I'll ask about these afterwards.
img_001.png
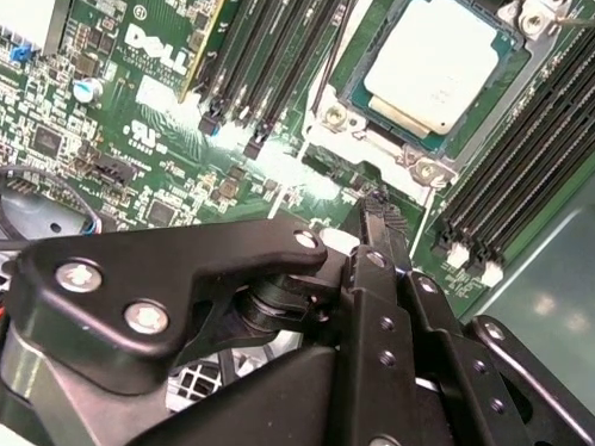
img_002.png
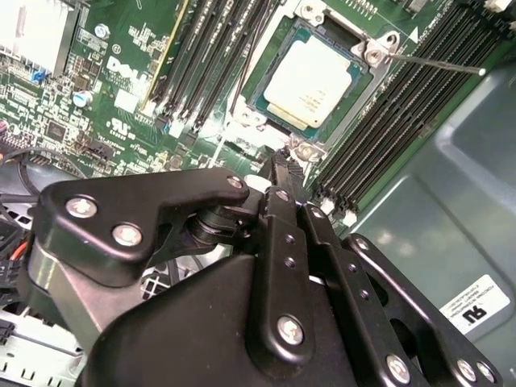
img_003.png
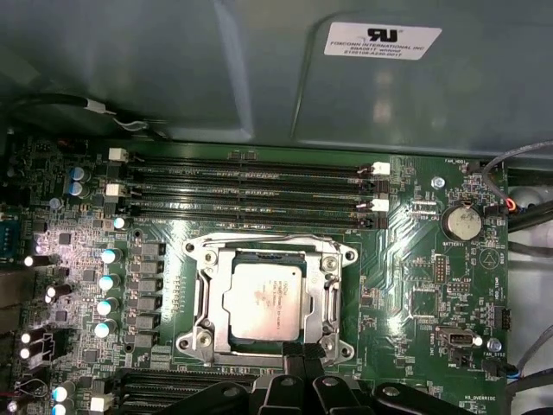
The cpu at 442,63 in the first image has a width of 4.2 cm.
